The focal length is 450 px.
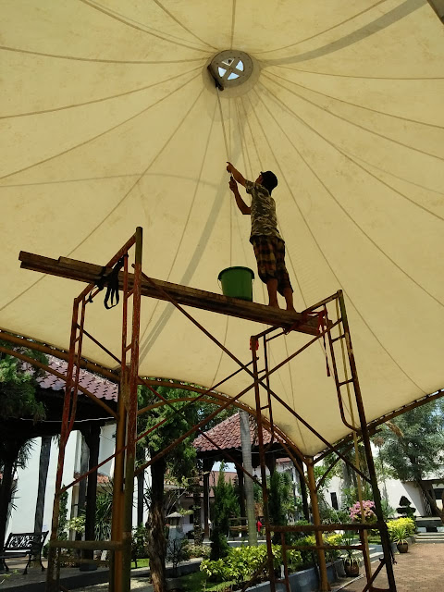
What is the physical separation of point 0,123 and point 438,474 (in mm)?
33139

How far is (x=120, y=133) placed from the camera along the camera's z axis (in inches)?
183

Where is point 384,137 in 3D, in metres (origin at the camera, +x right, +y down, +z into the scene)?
(1.66, -1.62, 4.62)

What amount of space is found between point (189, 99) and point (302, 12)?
4.70ft

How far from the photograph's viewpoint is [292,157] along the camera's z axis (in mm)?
5133

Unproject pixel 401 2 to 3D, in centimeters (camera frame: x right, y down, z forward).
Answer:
(138, -225, 346)

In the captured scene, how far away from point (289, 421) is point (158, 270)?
4.17 metres

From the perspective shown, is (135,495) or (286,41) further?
(135,495)

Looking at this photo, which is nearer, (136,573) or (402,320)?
(402,320)

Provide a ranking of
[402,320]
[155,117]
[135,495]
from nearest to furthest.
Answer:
[155,117]
[402,320]
[135,495]

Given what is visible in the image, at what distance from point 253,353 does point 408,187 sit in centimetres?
252

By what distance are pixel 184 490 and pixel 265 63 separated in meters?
18.3

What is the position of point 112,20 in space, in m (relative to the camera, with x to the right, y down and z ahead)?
(-0.89, -2.23, 3.65)

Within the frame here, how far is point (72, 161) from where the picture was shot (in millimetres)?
4656

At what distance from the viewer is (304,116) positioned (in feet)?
15.6

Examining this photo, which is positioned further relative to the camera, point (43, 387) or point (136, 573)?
point (136, 573)

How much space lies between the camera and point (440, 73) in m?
3.88

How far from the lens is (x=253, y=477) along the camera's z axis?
21.4 feet

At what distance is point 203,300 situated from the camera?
13.0 ft

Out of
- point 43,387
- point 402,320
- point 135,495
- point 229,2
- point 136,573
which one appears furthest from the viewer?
point 135,495

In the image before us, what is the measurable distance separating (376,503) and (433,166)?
3321mm

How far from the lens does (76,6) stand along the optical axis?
3.48 metres

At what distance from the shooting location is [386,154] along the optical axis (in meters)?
4.76
